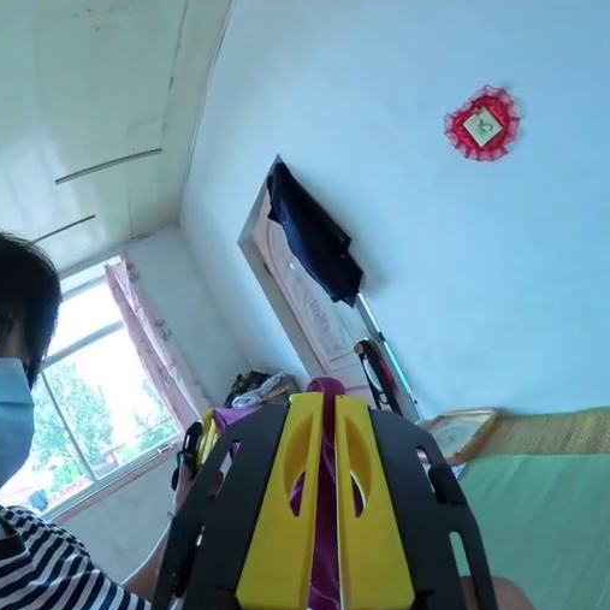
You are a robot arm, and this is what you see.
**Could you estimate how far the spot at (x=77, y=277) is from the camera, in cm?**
The depth is 464.8 centimetres.

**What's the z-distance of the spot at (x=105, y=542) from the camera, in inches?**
Depth: 137.5 inches.

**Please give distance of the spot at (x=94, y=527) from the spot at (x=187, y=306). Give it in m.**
Roughly 3.494 metres in a straight line.

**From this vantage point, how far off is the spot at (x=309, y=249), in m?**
About 2.352 metres.

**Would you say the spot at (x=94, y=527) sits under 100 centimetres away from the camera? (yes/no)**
no

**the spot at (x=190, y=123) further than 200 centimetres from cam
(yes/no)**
yes

